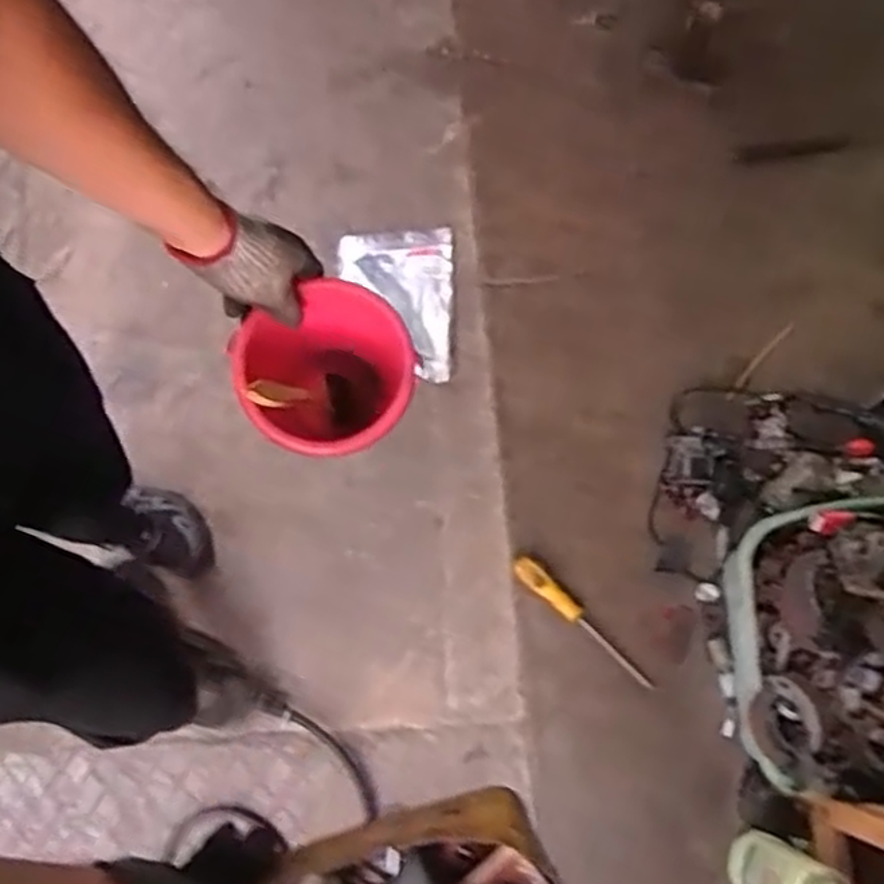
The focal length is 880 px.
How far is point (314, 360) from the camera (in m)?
0.740
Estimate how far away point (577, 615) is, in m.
1.212
